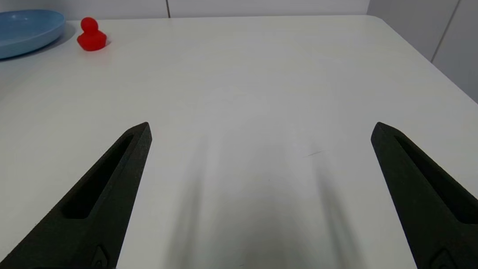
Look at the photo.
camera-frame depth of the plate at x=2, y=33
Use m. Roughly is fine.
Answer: 0.50 m.
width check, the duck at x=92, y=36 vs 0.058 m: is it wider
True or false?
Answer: False.
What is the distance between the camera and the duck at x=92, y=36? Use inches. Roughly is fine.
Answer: 17 in, roughly.
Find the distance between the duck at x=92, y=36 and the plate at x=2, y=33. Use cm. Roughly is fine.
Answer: About 20 cm, straight-line.
